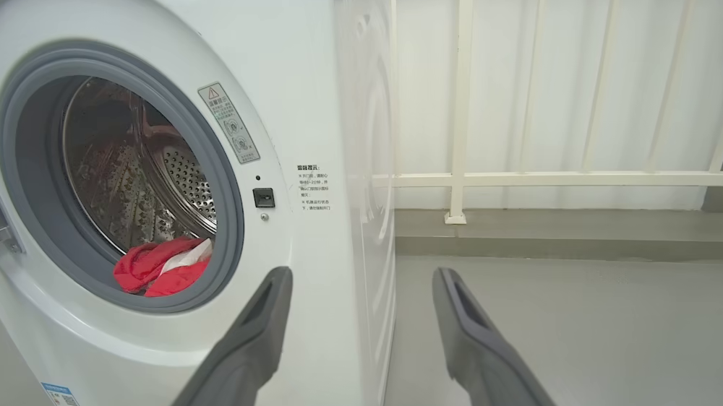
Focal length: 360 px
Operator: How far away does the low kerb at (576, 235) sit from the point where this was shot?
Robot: 114.7 centimetres
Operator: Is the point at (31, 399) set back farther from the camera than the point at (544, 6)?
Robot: No
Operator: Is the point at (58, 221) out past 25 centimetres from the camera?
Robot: Yes
